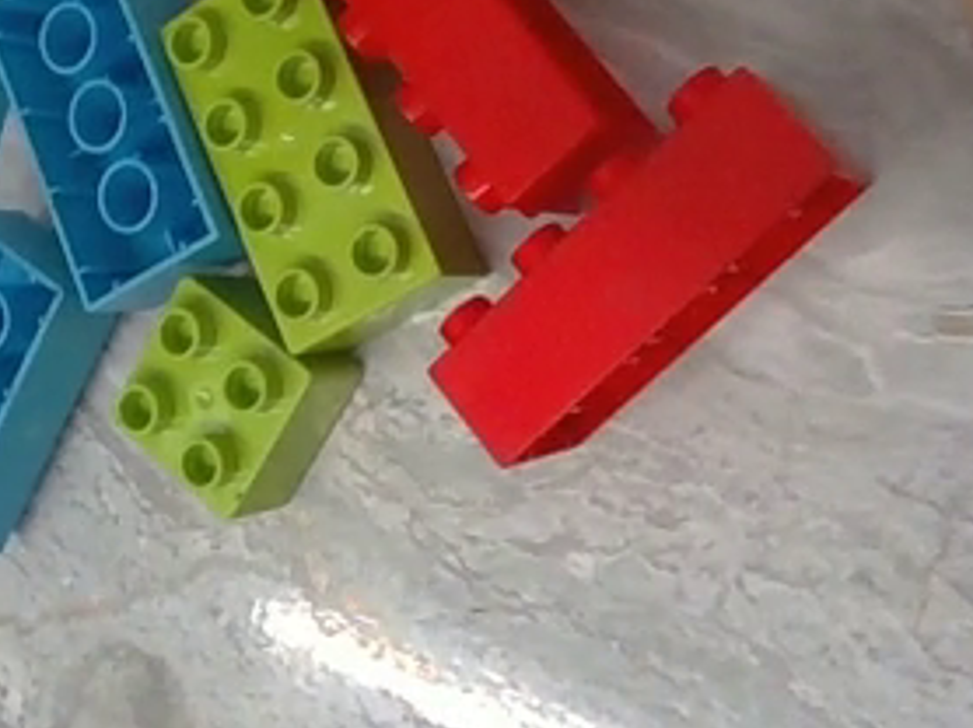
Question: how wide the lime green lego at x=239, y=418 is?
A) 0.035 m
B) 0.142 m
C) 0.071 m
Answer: A)

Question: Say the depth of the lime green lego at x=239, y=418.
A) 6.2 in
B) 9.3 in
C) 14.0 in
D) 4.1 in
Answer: B)

